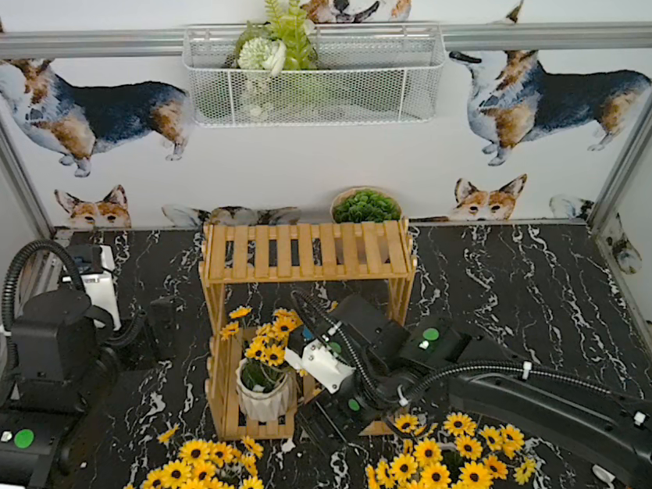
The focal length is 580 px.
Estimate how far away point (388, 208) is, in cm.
112.1
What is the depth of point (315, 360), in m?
0.73
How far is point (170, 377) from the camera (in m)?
1.02
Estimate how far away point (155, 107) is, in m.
1.05
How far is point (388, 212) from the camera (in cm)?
111.1
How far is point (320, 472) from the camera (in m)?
0.90
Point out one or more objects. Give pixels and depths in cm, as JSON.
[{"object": "green fern white flower", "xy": [276, 44], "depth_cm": 82.8}, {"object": "pink pot green plant", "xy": [357, 204], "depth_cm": 111.1}]
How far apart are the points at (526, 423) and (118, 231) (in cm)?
96.8
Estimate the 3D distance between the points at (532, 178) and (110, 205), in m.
0.88
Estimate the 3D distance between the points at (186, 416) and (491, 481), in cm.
48.9
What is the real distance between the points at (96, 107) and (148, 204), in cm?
24.4
